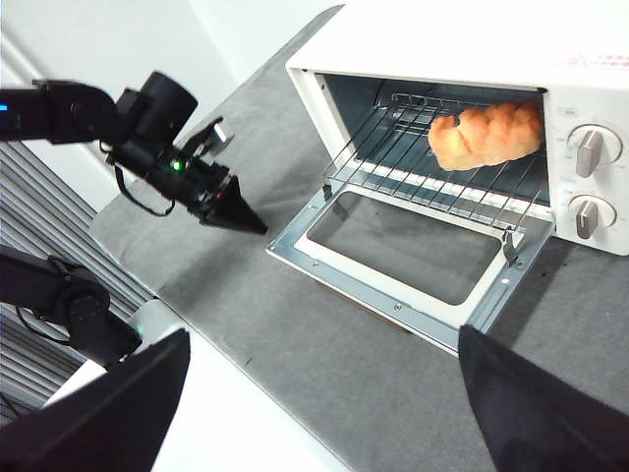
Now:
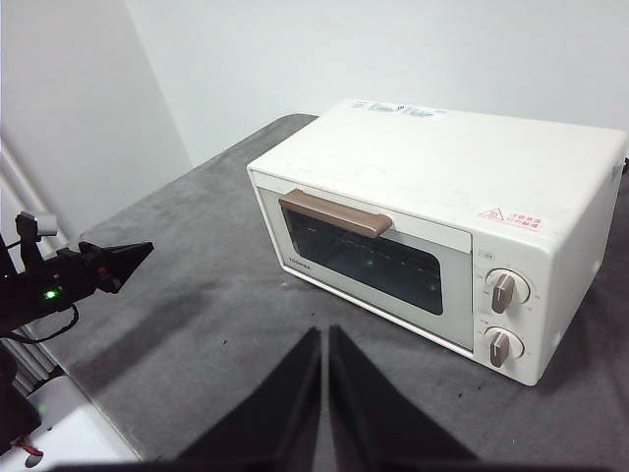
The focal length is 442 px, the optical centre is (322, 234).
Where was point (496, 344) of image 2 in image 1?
[583, 214]
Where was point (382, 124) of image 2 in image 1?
out of view
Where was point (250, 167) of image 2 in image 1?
[289, 65]
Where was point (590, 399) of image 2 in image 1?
out of view
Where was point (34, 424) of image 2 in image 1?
[136, 343]
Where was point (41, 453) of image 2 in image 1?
hidden
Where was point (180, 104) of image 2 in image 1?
[215, 22]
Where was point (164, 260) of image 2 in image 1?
hidden
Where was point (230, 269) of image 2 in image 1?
[289, 182]
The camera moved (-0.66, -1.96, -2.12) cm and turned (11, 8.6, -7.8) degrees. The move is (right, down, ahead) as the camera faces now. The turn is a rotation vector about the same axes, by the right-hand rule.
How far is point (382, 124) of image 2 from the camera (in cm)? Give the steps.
Match in image 1: out of view, so can't triangulate
Depth ≈ 56.0 cm
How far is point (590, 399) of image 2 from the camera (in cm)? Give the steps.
Match in image 1: out of view, so can't triangulate
Depth ≈ 44.2 cm
